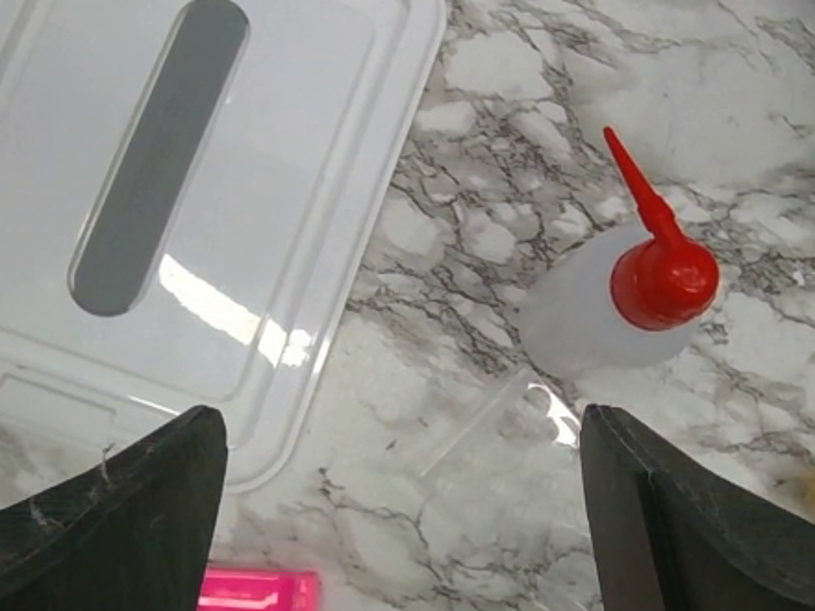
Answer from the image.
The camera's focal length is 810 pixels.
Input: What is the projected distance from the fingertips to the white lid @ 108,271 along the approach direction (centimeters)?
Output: around 18.2 cm
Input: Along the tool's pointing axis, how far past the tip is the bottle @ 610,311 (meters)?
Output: around 0.120 m
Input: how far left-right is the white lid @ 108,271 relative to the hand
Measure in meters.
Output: 0.151 m left
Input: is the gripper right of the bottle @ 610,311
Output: nope
